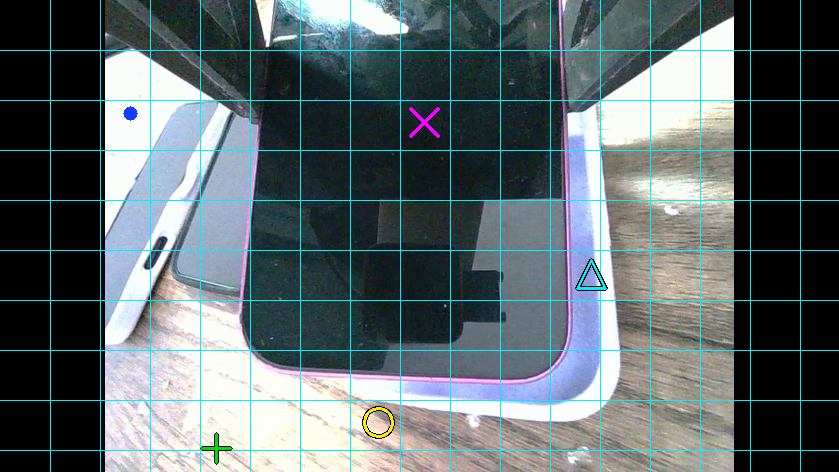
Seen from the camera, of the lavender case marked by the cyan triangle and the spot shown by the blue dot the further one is the spot shown by the blue dot.
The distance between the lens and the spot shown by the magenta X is 3.3 in.
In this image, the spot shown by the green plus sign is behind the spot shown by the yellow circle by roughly 1.2 in.
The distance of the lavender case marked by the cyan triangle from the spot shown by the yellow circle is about 2.9 in.
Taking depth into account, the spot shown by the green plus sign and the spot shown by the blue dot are 13.1 in apart.
